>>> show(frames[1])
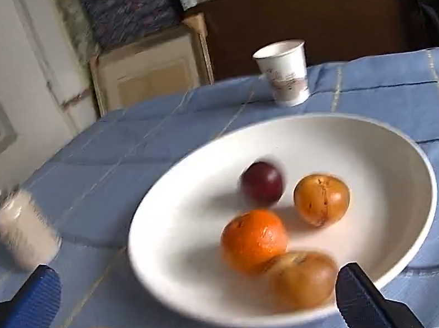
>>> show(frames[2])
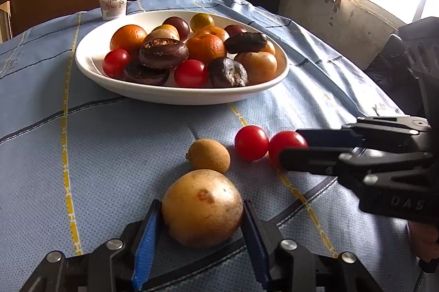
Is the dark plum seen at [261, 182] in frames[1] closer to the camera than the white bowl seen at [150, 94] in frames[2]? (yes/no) no
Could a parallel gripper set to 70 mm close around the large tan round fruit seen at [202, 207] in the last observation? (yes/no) yes
